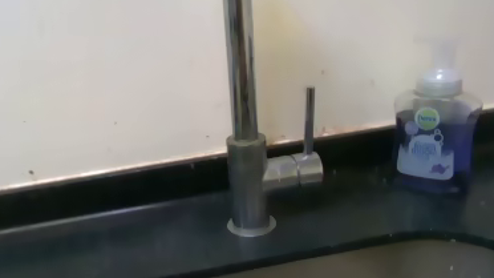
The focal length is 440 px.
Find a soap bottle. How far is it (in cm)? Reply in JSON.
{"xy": [438, 111], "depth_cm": 45.4}
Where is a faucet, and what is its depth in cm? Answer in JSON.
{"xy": [259, 174], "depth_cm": 42.1}
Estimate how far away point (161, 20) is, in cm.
45.7
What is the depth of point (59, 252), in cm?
45.0
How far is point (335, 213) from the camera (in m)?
0.46
